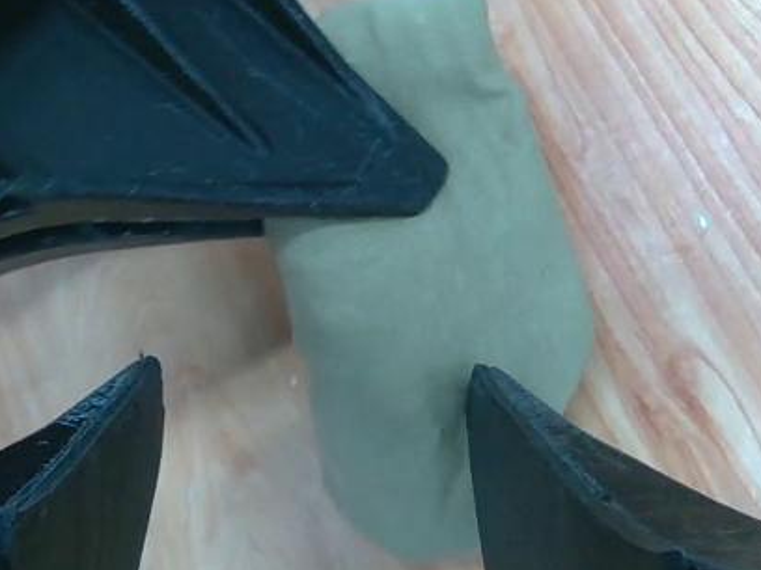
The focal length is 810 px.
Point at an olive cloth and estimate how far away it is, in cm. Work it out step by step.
Position in the image: (433, 293)
Endpoints: (289, 306), (569, 242)
Apparent span = √((569 − 289)² + (306 − 242)²) = 287 px
Physical span ≈ 6.0 cm
Depth = focal length × physical span / apparent span = 810 × 6.0 / 287 = 16.9 cm
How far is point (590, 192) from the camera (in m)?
0.173
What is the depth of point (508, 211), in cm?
16.6
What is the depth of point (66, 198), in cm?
12.7
